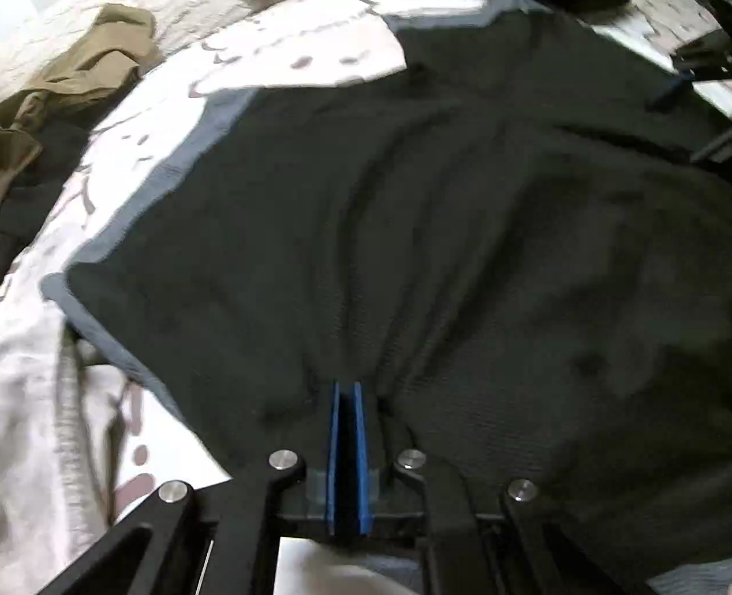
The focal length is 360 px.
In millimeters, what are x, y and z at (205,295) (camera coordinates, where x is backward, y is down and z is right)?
(-160, -1, -78)

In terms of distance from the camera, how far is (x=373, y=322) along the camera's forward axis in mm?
139

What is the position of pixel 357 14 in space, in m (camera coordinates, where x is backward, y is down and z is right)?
(-0.363, -0.378, -0.005)

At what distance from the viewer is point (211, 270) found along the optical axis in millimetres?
168

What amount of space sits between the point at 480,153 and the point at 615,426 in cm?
14.9

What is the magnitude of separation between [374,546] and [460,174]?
0.171 meters

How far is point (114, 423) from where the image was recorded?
13.7 cm

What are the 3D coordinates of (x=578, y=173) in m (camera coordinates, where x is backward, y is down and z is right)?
(-0.160, -0.067, 0.117)

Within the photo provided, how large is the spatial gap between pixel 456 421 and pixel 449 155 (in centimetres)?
13.6

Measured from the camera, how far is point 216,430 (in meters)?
0.124

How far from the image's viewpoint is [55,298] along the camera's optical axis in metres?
0.135

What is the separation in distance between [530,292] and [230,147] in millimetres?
221

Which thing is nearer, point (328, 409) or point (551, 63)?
point (328, 409)

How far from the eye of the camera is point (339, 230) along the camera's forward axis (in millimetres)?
162

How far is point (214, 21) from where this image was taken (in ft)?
1.542

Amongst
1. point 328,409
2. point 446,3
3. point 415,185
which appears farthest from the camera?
point 446,3

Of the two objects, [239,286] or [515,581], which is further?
[239,286]

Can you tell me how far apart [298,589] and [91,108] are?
0.603 meters

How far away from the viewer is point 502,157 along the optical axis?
0.171 meters

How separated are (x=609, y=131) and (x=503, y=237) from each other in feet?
0.447

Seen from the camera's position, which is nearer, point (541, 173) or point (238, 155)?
point (541, 173)

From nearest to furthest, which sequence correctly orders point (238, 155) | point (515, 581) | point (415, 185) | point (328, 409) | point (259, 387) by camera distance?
point (515, 581) < point (328, 409) < point (259, 387) < point (415, 185) < point (238, 155)

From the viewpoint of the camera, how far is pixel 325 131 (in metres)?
0.213
